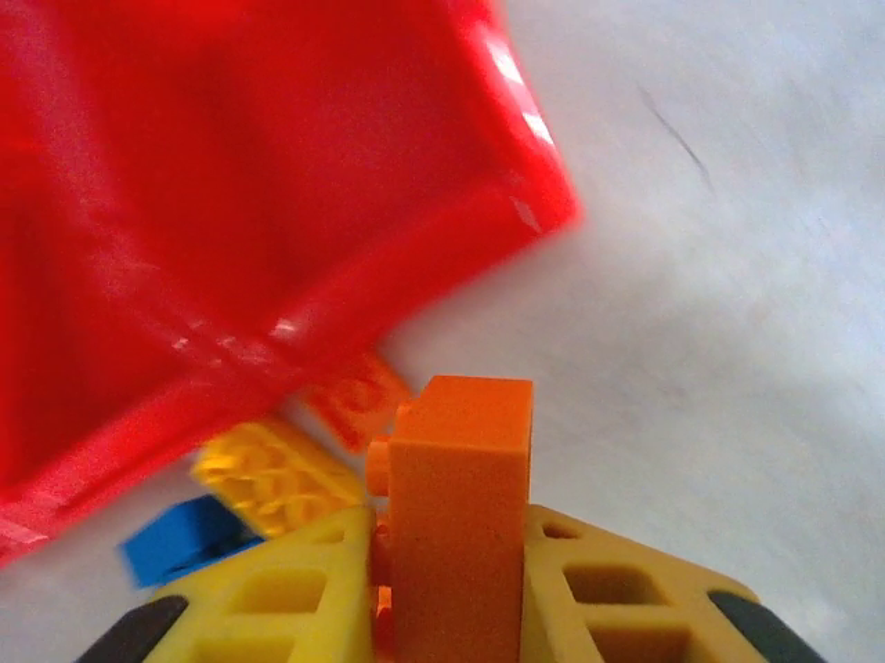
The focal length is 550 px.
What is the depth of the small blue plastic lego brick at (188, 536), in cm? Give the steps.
Actual span ≈ 4.2 cm
Edge pixels: (127, 563), (235, 516)
Apparent span = sqrt((235 - 127)^2 + (563 - 516)^2) = 118 px
Distance from the camera = focal length * actual span / apparent span = 550 * 4.2 / 118 = 19.6 cm
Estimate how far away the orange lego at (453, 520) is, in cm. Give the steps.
Actual span ≈ 1.8 cm
Edge pixels: (390, 518), (522, 523)
Apparent span = sqrt((522 - 390)^2 + (523 - 518)^2) = 132 px
Distance from the camera = focal length * actual span / apparent span = 550 * 1.8 / 132 = 7.5 cm
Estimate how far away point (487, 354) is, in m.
0.201
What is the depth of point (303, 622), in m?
0.058
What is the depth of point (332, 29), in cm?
22.7
